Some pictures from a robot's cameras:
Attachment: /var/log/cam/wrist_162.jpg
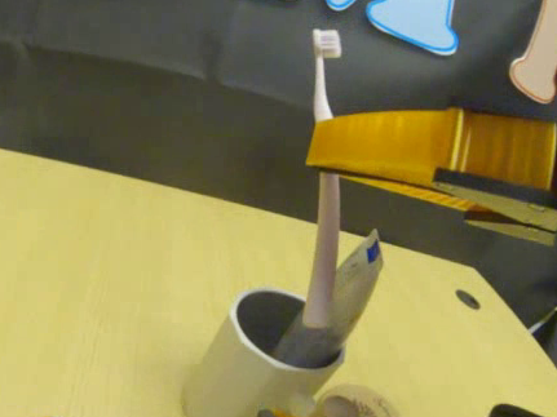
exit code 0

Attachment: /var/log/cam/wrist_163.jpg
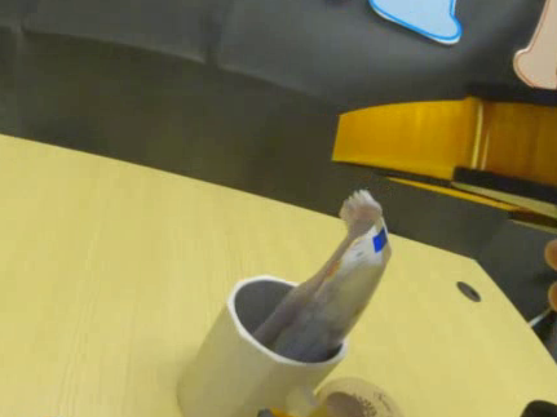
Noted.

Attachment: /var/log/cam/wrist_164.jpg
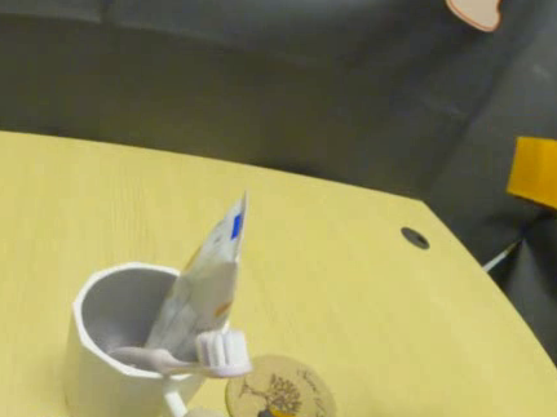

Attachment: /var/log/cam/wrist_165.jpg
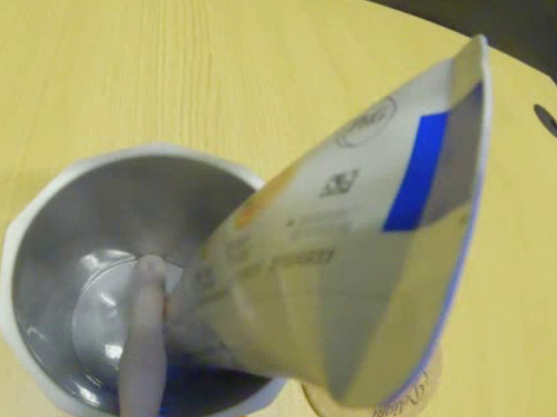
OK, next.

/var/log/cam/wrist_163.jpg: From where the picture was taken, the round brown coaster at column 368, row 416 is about 335 mm away.
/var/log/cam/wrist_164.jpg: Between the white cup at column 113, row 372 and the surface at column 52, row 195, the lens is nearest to the white cup at column 113, row 372.
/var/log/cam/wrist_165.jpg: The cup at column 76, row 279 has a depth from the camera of 137 mm.
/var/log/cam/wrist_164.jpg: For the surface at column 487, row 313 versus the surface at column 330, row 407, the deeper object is the surface at column 487, row 313.
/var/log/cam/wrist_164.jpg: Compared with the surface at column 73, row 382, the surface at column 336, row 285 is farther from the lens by 294 mm.
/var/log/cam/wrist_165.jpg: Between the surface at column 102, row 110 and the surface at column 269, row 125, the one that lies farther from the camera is the surface at column 269, row 125.
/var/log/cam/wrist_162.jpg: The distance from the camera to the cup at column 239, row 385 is 234 mm.
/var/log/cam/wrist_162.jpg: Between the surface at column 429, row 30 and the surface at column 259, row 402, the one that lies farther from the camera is the surface at column 429, row 30.
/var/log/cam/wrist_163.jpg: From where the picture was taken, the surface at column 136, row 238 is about 449 mm away.
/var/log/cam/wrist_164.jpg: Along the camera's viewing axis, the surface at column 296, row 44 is 574 mm out.
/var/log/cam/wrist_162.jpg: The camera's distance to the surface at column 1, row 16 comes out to 473 mm.
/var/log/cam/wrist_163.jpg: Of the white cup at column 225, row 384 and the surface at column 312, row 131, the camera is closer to the white cup at column 225, row 384.
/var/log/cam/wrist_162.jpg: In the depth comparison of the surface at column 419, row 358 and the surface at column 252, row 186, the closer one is the surface at column 419, row 358.
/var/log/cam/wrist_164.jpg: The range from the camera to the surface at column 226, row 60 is 557 mm.
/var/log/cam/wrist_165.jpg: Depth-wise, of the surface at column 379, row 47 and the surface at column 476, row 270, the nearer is the surface at column 476, row 270.
